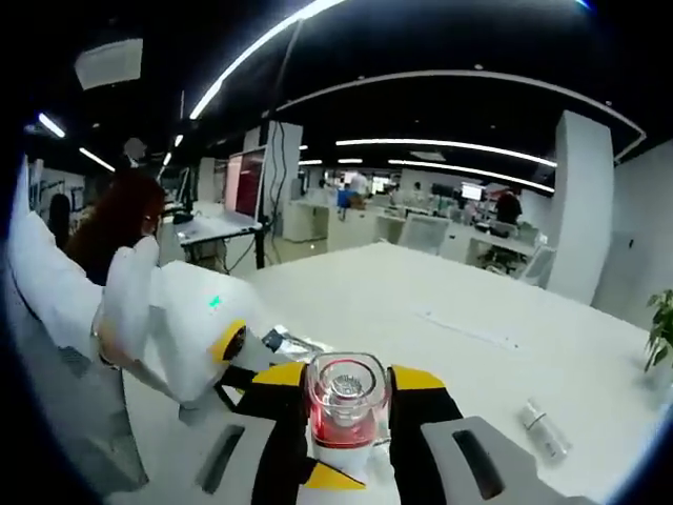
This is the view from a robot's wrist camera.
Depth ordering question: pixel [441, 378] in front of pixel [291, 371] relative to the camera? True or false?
False.
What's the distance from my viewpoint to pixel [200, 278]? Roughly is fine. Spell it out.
Nine centimetres.
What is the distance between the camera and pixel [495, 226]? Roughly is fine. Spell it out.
Two hundred sixty-three centimetres.
